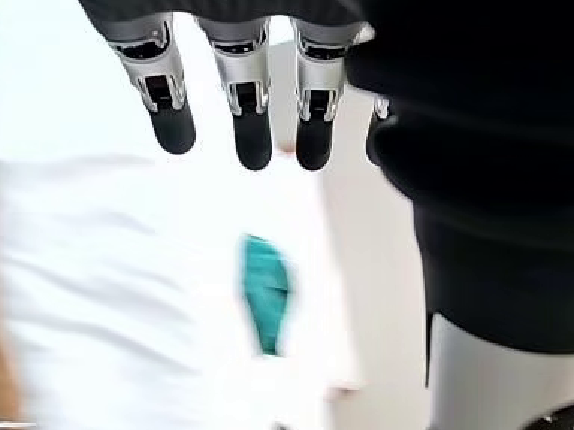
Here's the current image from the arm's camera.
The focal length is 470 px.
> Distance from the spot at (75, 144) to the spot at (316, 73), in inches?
18.4 in
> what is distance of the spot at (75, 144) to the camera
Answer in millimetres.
549 mm
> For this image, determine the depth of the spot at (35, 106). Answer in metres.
0.546 m
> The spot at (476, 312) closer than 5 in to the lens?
yep
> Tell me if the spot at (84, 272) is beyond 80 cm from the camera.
nope
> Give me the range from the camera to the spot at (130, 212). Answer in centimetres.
56.1 cm
